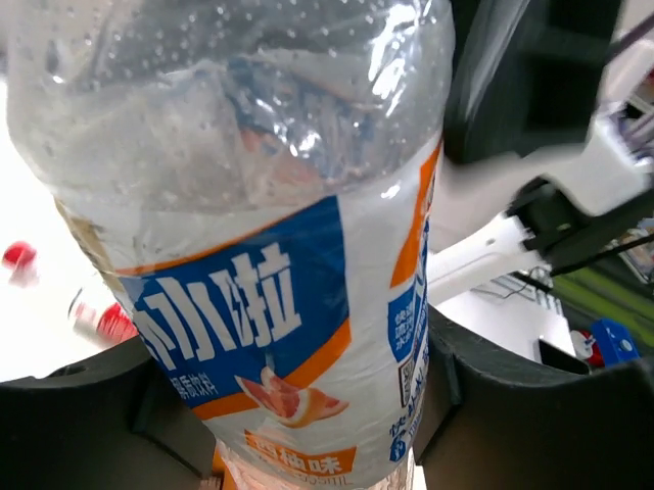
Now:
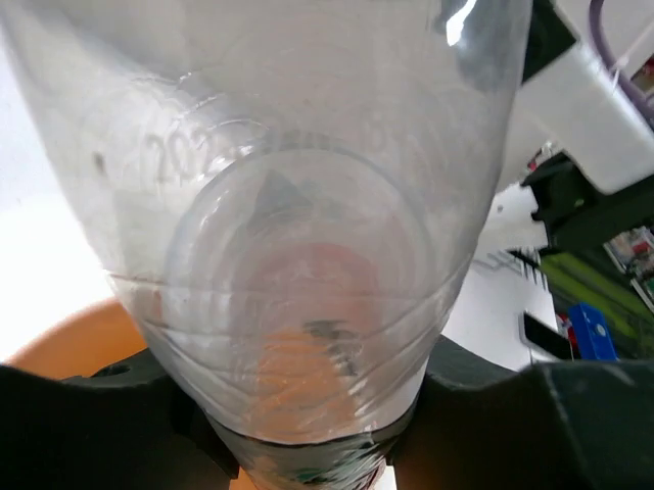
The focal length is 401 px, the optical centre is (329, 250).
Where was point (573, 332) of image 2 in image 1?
[598, 348]
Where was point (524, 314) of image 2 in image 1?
[539, 341]
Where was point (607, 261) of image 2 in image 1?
[627, 273]
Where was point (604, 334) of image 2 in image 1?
[630, 348]
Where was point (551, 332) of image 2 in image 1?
[566, 356]
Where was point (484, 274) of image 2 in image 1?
[494, 302]
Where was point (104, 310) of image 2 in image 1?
hidden
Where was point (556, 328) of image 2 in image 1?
[572, 351]
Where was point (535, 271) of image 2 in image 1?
[548, 295]
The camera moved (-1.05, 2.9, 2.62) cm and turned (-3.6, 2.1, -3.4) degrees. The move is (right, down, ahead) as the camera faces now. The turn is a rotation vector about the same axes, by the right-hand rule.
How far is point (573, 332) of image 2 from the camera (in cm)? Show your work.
Match in image 1: (598, 348)
Lens distortion: small
With the camera's turn undone = (598, 348) rotated by (3.6, -2.1, 3.4) degrees = (568, 334)
Parallax in x = 568 - 573 = -5 px, too small to triangulate
Estimated depth: about 223.5 cm
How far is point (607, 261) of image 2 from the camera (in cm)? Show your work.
Match in image 1: (627, 273)
Lens distortion: small
With the camera's turn undone = (627, 273) rotated by (3.6, -2.1, 3.4) degrees = (603, 264)
Parallax in x = 603 - 607 = -4 px, too small to triangulate
Estimated depth: about 313.1 cm
